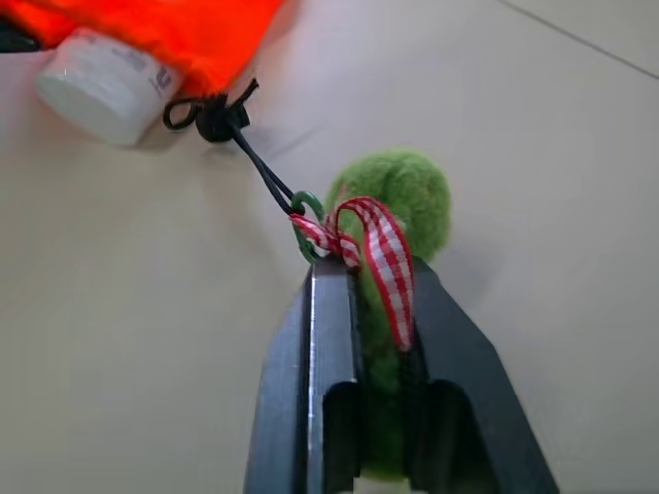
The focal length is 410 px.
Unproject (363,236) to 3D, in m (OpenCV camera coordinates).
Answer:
(0.008, -0.002, 0.084)

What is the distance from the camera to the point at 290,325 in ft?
0.223

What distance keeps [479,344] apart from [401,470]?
0.94 inches

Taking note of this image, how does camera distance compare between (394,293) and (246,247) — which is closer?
(394,293)

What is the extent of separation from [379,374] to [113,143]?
16.3cm

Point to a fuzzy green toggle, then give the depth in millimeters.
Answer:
(396,189), 93 millimeters

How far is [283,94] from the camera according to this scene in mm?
193

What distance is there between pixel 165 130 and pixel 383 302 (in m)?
0.151

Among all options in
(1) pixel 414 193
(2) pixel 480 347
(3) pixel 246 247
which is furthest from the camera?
(3) pixel 246 247

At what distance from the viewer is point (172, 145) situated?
176 millimetres

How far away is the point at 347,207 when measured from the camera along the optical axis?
91mm

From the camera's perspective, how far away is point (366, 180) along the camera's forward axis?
0.094 m

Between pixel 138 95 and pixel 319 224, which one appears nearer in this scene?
pixel 319 224

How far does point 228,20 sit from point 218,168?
83 mm

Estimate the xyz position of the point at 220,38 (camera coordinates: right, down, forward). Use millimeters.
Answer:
(-48, -97, 191)

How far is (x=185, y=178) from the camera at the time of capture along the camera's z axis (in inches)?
6.48

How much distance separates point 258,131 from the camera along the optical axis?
0.179m

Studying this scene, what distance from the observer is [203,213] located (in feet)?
0.504
